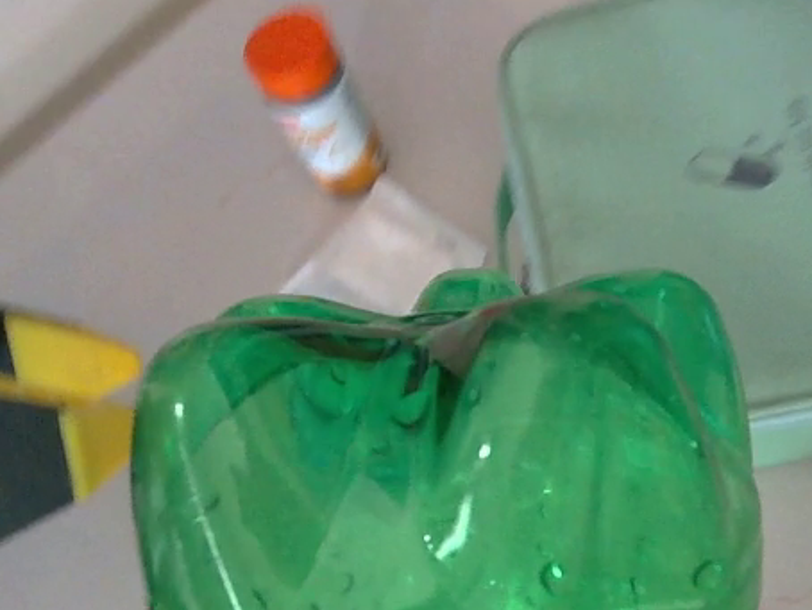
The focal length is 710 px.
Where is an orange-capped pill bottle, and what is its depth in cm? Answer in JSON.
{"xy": [296, 65], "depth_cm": 38.3}
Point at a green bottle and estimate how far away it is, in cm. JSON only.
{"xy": [449, 535], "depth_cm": 6.0}
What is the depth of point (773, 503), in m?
0.35
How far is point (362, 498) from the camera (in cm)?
6.1
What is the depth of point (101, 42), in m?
0.60
